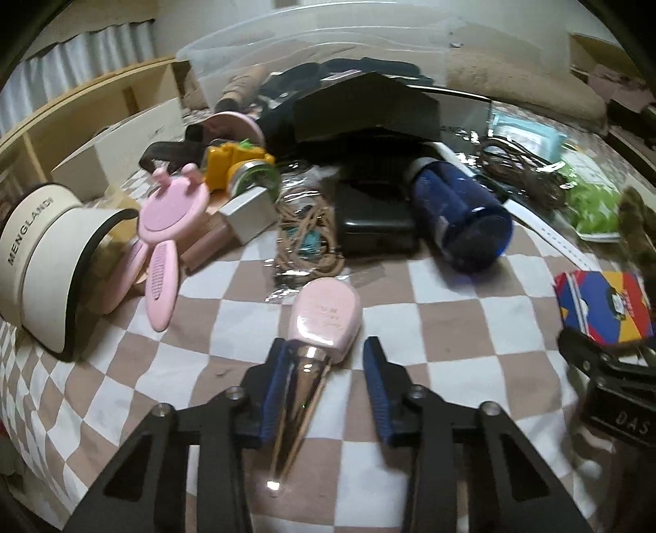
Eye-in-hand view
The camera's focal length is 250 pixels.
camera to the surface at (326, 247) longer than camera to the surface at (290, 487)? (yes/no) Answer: yes
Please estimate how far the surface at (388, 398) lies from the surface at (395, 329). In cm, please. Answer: approximately 4.9 centimeters
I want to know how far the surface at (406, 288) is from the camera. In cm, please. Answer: approximately 13.6 centimeters
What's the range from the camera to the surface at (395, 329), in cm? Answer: approximately 12.0 centimeters
